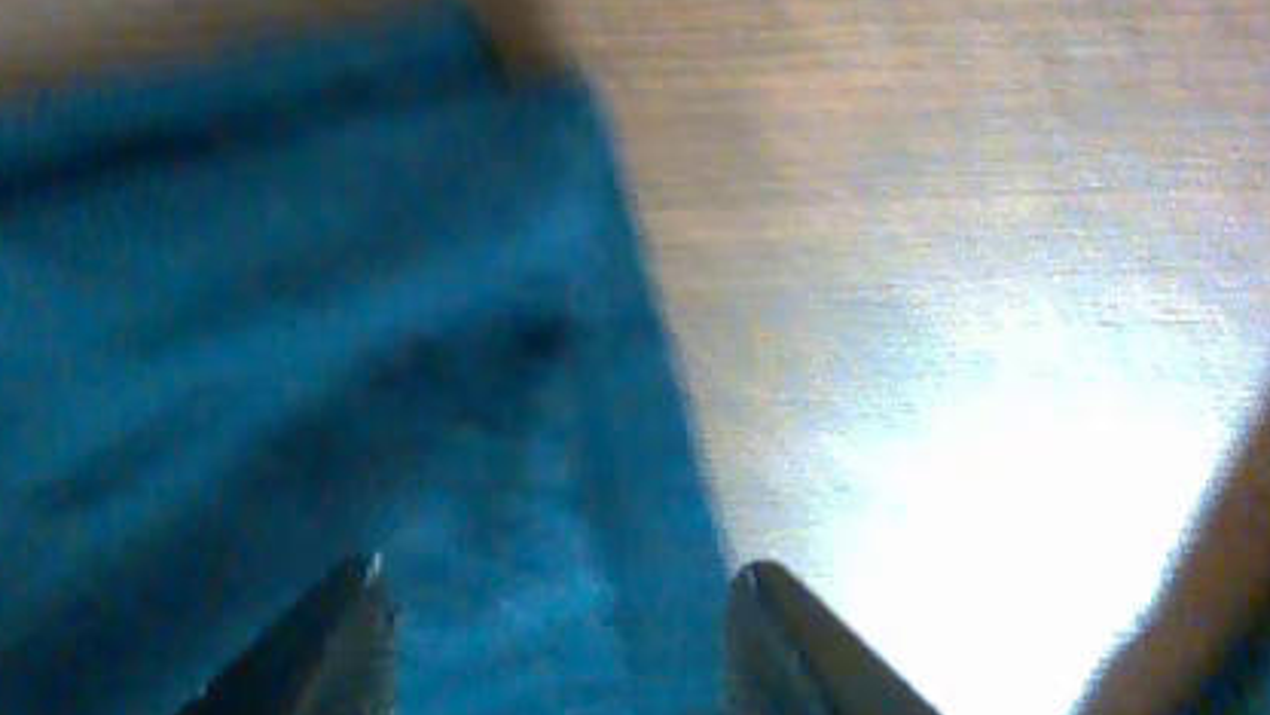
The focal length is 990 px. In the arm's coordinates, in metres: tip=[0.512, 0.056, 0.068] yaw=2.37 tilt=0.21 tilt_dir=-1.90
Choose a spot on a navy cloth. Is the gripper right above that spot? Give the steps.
Navy cloth: at (169, 337)
Going straight down, the gripper lands at: (596, 353)
Offset right in the picture ≈ -0.073 m
Offset up in the picture ≈ 0.000 m
Picture right, in the arm's axes = (cos(yaw), sin(yaw)) = (cos(2.37), sin(2.37)) = (-0.717, 0.697)
Picture up, in the arm's axes = (-sin(yaw), cos(yaw)) = (-0.697, -0.717)
Move = offset right * picture right + offset up * picture up = -0.073 * (-0.717, 0.697) + 0.000 * (-0.697, -0.717) = (0.052, -0.051) m
Goal = tip + move = (0.512, 0.056) + (0.052, -0.051) = (0.564, 0.005) m
Length of the move = sqrt(0.052^2 + (-0.051)^2) = 0.073 m
Lined up (within 0.02 m)? 0.073 >= 0.02, so no
